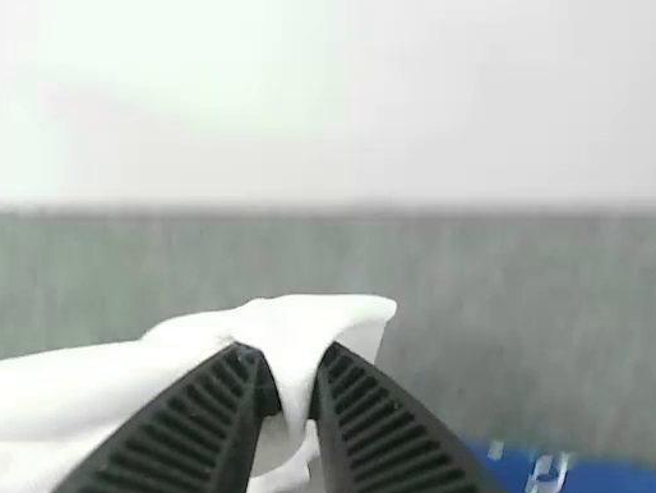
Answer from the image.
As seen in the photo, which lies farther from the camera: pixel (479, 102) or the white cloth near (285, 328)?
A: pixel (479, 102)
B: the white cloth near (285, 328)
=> A
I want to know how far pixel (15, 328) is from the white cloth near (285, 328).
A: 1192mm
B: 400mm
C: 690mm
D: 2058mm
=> B
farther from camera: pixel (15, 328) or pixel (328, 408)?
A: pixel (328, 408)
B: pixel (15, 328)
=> B
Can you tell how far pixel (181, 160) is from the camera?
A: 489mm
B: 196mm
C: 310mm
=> A
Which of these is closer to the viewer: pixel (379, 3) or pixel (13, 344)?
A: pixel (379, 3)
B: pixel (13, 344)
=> A
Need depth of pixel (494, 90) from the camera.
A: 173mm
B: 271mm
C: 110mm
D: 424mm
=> D
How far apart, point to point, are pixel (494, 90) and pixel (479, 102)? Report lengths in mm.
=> 15mm
